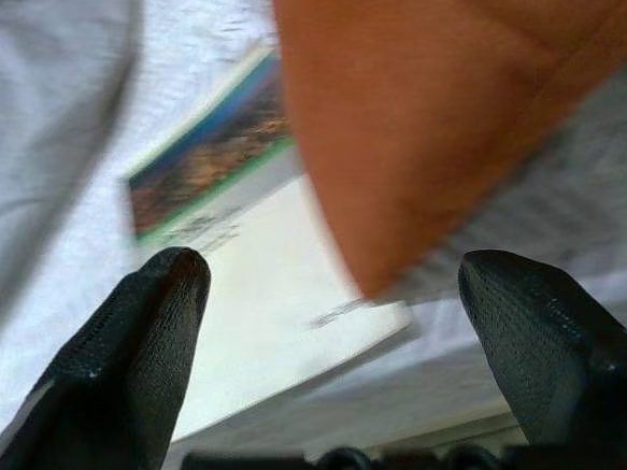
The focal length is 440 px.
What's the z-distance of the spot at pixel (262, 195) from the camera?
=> about 344 mm
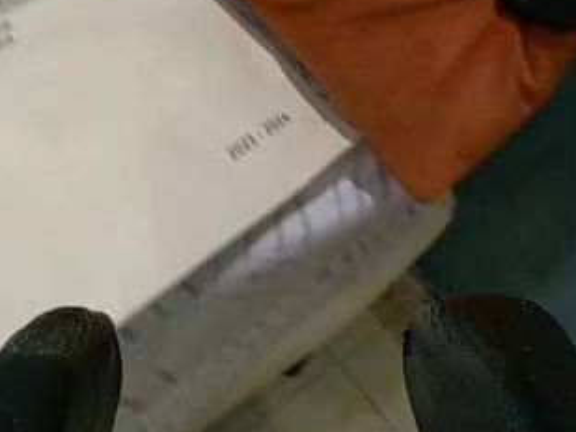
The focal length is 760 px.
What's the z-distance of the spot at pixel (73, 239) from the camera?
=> about 274 mm
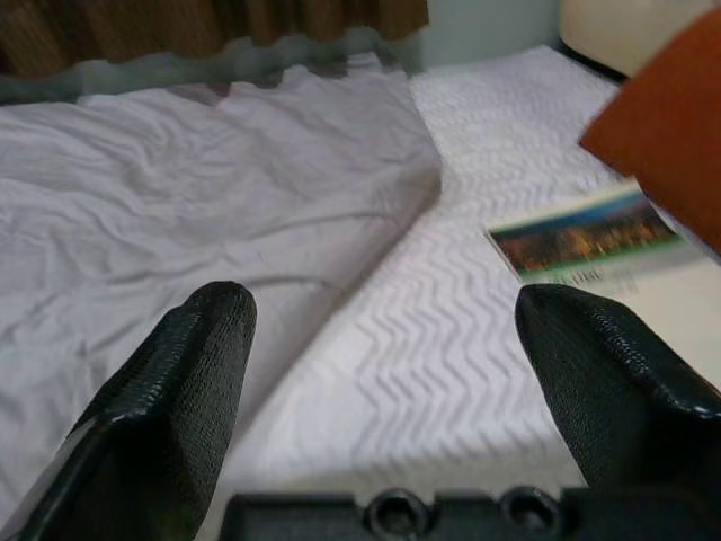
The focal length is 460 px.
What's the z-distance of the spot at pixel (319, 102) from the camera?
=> about 941 mm
